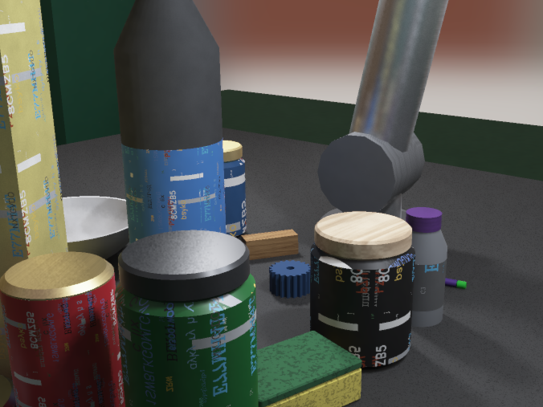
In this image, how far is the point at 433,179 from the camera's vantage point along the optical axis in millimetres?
1055

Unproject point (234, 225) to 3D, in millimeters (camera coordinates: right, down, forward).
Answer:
(-42, 26, 800)

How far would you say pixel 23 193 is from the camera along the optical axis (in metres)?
0.440

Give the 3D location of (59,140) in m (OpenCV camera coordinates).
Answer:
(-0.681, -0.203, 2.221)

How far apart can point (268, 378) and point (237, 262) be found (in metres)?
0.145

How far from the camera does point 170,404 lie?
0.344 meters

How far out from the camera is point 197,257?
0.349 metres

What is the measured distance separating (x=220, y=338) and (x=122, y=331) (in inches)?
2.04

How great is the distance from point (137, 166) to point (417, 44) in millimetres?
294

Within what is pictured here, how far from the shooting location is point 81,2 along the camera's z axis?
2.146 m

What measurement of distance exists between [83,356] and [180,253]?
0.321 ft

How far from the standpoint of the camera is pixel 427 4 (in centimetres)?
65.1

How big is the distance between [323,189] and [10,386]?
387 millimetres

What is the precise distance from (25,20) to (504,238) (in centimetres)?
58.3

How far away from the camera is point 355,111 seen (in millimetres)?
720

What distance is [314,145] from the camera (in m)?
1.295

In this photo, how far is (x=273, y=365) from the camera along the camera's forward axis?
473 millimetres

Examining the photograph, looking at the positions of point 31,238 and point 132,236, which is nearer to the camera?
point 31,238

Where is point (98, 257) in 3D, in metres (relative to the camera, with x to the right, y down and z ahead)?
(-0.107, 0.033, 0.429)
